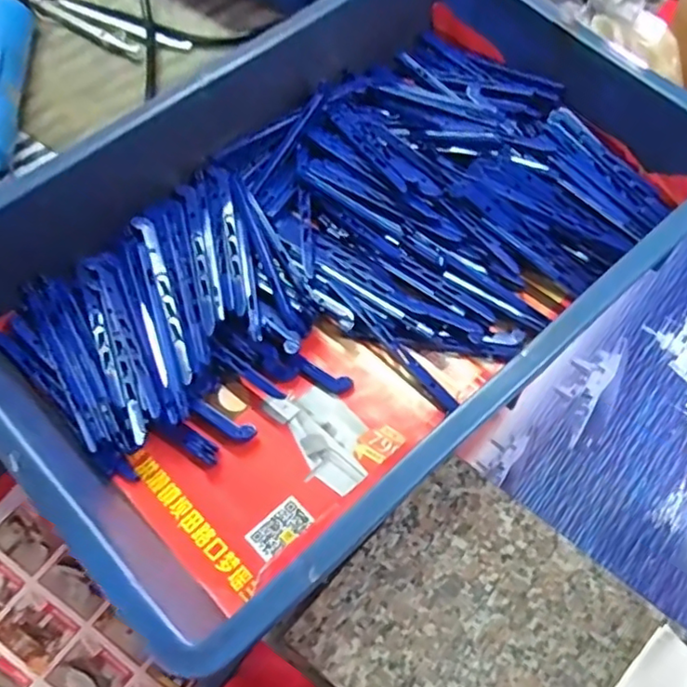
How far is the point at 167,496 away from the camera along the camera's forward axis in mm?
362

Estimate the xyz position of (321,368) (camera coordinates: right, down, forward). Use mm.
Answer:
(-12, 18, 399)

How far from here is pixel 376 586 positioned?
0.300m

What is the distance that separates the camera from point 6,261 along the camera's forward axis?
1.339 feet

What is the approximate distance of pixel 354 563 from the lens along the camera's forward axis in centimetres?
30.8

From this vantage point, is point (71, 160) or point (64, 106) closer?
point (71, 160)

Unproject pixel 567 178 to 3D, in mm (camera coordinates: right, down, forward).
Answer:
(156, -113, 410)

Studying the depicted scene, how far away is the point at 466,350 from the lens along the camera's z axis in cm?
37.6

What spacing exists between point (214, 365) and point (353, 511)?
0.502 feet

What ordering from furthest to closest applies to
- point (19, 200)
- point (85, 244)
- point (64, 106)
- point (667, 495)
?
point (64, 106)
point (85, 244)
point (19, 200)
point (667, 495)

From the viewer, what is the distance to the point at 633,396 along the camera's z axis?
35.7 cm

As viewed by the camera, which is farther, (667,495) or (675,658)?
(667,495)

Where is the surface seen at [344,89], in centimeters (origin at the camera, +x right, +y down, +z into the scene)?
(0.6, -18.1, 47.0)

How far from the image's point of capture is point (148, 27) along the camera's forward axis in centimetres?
55.8

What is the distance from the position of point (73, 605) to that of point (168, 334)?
271 millimetres

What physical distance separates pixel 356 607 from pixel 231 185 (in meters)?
0.288

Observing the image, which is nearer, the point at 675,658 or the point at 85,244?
the point at 675,658

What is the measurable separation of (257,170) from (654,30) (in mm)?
296

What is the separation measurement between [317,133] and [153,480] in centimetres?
26.2

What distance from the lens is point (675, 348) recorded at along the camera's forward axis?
1.209ft

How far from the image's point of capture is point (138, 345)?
1.265 feet

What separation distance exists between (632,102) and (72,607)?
0.571 metres

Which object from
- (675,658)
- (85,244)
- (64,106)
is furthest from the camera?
(64,106)
